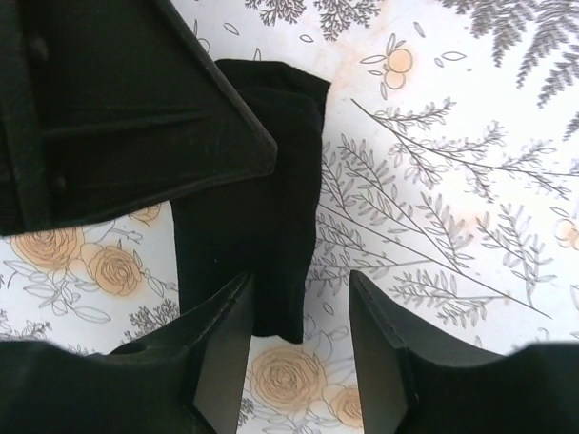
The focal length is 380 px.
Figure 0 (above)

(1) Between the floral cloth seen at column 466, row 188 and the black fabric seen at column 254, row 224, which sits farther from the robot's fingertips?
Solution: floral cloth
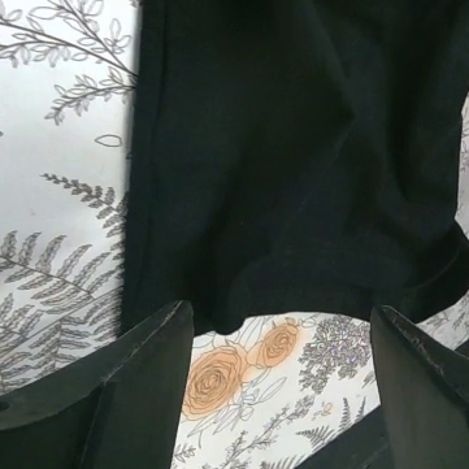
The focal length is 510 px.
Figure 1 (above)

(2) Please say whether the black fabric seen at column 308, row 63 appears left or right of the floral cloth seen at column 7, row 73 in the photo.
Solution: right
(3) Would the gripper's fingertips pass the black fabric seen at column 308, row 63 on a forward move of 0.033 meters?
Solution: no
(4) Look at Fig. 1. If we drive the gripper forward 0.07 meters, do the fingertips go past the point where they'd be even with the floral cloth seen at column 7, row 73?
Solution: yes
